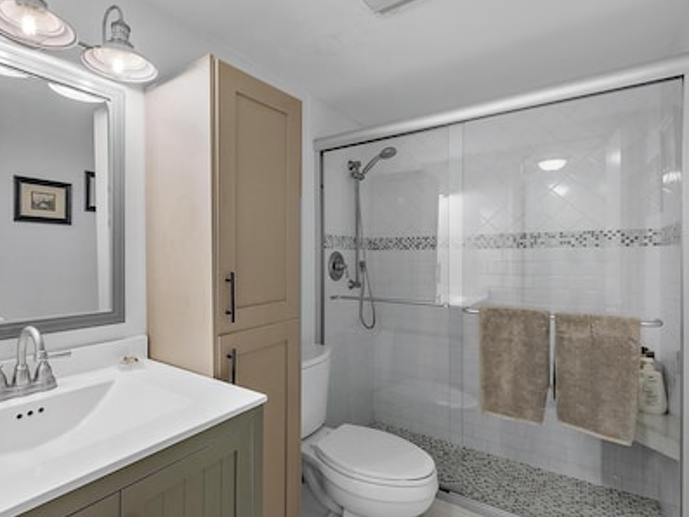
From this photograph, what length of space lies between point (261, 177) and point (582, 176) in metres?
1.65

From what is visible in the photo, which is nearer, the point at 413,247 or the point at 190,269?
the point at 190,269

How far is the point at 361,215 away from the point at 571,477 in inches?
70.4

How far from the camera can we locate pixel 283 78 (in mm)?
2122

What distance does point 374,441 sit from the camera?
6.01ft

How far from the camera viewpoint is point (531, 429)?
2413 millimetres

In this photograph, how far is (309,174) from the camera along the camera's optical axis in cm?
234

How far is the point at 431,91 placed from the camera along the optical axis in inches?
96.1

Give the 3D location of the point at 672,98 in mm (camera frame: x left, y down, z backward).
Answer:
(-1205, -604, -1766)

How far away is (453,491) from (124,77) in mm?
2322

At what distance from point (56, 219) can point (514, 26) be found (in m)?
1.90

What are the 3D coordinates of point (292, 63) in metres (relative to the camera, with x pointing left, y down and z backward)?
(0.27, -0.95, -2.00)

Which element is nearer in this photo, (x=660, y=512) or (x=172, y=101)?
(x=172, y=101)

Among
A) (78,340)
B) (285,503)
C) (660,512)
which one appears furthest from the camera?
(660,512)

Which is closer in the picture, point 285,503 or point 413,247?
point 285,503

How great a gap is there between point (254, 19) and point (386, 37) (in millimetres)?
573

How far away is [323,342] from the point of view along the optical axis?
235cm

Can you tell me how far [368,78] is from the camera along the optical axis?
2226 millimetres

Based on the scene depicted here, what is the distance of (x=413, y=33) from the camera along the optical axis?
182cm

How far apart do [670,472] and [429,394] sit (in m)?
1.04

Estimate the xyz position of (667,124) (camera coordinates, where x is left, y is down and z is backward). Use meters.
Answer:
(-1.26, -0.54, -1.87)

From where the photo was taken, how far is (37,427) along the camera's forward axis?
37.7 inches

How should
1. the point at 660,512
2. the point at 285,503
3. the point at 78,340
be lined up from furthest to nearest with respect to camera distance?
1. the point at 660,512
2. the point at 285,503
3. the point at 78,340
